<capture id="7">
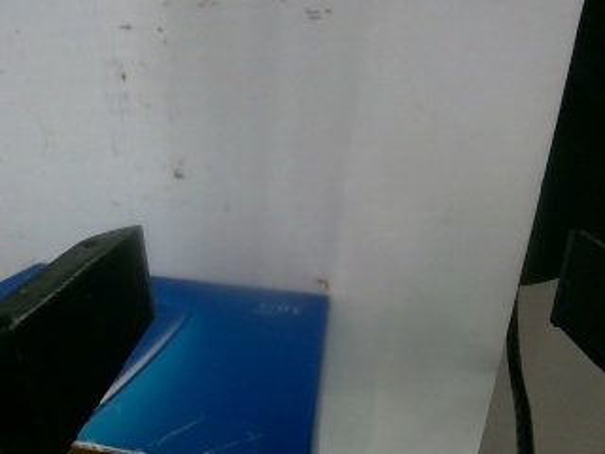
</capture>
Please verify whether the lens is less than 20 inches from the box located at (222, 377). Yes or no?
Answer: Yes.
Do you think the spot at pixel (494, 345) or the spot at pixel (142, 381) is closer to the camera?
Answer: spot at pixel (142, 381)
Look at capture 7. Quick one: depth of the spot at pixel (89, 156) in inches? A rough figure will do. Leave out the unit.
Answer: 12
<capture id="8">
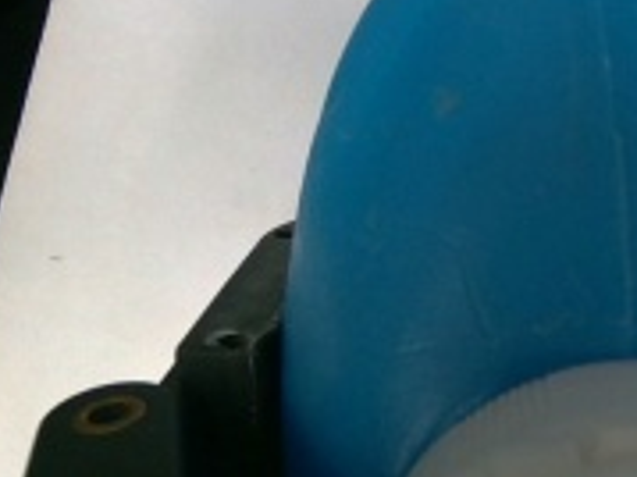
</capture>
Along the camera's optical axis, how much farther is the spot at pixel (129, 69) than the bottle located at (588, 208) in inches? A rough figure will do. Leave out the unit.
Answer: 6
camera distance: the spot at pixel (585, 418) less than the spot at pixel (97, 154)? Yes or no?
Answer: Yes.
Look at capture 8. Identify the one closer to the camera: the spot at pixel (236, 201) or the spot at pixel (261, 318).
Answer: spot at pixel (261, 318)
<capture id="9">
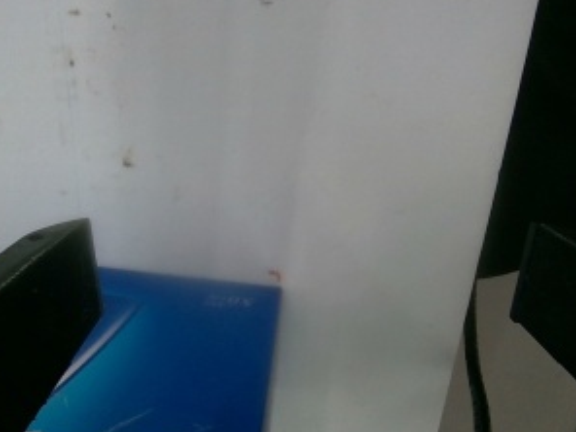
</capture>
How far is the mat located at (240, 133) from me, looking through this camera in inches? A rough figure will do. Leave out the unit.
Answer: 11
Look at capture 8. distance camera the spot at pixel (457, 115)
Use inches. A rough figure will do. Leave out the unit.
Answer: 3
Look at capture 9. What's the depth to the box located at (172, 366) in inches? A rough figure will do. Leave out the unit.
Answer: 9
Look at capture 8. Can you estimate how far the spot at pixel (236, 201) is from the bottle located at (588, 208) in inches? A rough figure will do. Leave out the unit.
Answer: 7
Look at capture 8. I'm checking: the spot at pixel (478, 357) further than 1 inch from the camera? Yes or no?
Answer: Yes.
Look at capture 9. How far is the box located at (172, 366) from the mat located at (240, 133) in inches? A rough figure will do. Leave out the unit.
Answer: 6
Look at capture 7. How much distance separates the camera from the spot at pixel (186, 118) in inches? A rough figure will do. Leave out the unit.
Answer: 11
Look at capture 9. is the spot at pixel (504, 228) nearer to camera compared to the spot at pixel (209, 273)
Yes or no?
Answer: No.
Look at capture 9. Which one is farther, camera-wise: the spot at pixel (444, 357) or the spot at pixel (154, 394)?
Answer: spot at pixel (444, 357)
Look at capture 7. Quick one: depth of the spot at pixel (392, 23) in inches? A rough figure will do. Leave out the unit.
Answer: 10
